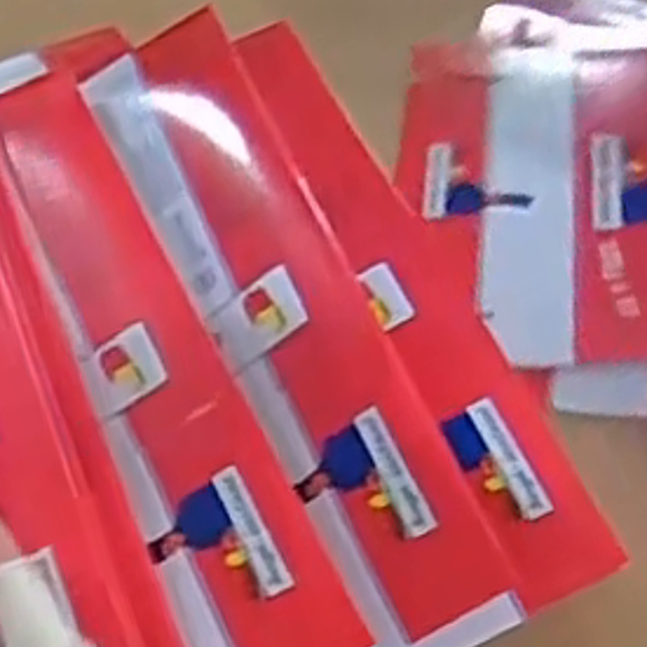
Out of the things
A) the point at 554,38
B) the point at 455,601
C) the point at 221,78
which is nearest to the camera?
the point at 455,601

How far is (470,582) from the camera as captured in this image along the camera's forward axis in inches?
18.98

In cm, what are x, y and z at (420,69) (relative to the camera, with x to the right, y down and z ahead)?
(5.3, -13.8, 75.4)

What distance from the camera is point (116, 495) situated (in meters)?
0.499

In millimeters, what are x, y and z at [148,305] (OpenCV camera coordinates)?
(-71, -7, 559)

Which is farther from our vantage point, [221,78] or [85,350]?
[221,78]

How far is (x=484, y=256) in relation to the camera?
0.650 meters

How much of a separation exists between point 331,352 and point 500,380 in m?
0.069

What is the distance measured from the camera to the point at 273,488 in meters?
0.503

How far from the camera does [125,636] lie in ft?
1.482

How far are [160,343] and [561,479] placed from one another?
0.167m

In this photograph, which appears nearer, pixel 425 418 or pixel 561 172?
pixel 425 418

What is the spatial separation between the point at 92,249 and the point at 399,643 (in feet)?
0.733

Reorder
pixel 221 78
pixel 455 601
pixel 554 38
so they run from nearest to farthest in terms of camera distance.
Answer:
pixel 455 601 → pixel 221 78 → pixel 554 38

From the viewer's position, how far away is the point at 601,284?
2.035 ft

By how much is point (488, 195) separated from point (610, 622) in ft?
0.806

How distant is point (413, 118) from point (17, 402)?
299 mm

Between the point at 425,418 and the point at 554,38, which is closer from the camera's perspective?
the point at 425,418

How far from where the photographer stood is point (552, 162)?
2.241 ft

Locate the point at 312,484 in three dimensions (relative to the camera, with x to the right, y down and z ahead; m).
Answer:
(-0.004, 0.061, 0.511)

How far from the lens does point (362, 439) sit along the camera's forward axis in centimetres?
51.1

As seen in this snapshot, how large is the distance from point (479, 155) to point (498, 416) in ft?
0.661

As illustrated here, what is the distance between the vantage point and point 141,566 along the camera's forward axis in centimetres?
48.3
